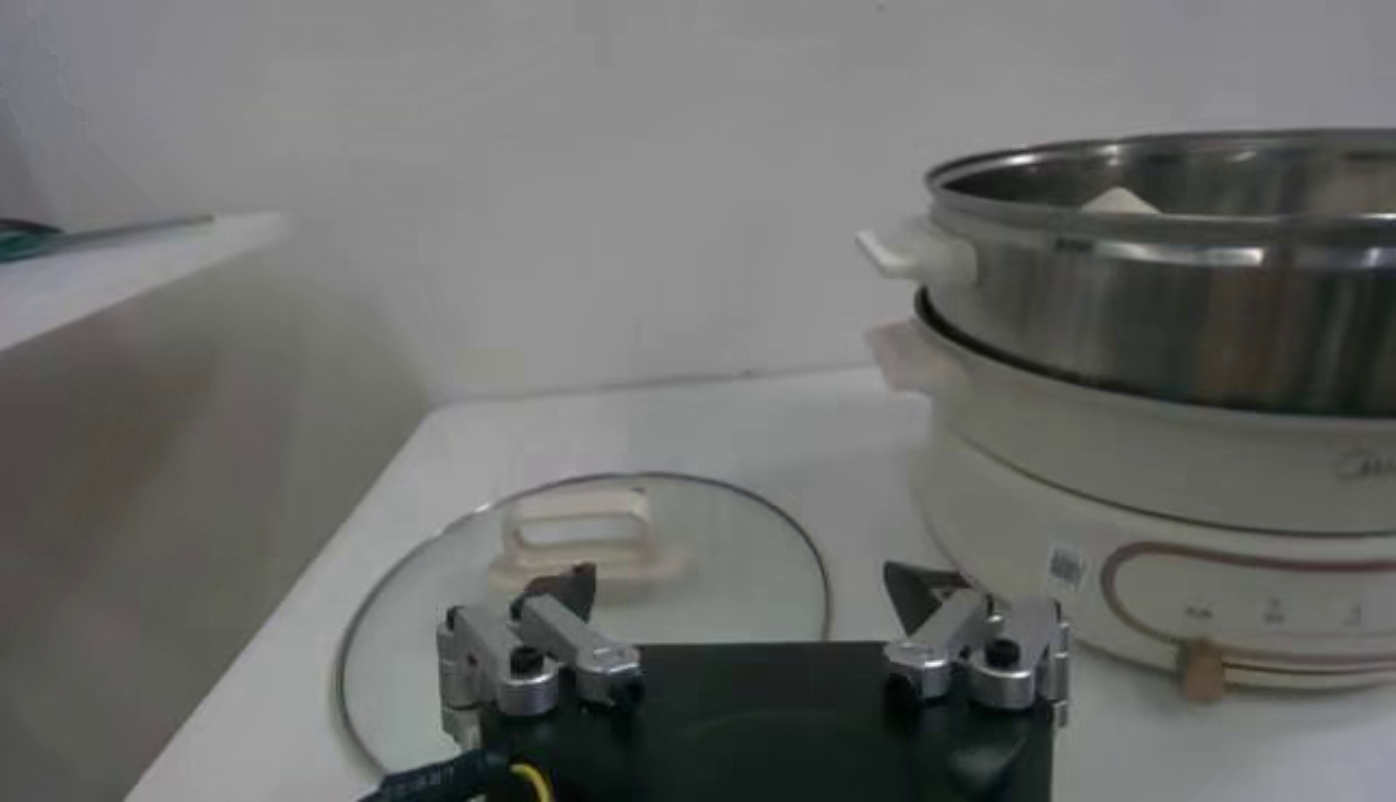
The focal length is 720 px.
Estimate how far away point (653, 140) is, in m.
0.643
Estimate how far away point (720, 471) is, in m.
0.569
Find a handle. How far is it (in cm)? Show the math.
Position in the image: (912, 251)
Endpoints: (864, 252), (973, 252)
Apparent size = 973 − 864 = 109 px
True size ≈ 5.5 cm
Distance = focal length × true size / apparent size = 720 × 5.5 / 109 = 36.3 cm
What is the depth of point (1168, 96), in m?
0.631
